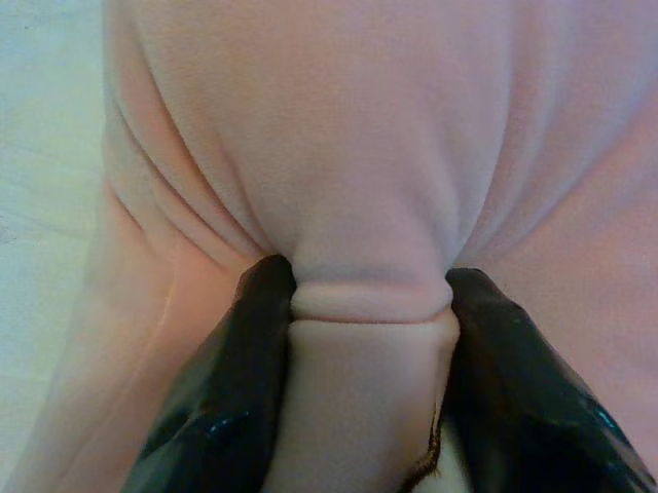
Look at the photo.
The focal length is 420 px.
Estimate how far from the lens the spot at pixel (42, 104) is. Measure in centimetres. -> 15 cm.
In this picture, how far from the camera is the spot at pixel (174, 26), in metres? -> 0.07 m.
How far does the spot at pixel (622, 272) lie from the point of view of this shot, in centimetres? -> 9 cm.
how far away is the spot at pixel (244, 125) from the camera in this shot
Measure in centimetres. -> 7 cm.
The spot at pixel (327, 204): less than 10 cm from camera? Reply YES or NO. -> YES.
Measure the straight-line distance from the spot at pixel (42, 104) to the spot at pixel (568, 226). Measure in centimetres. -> 17 cm.
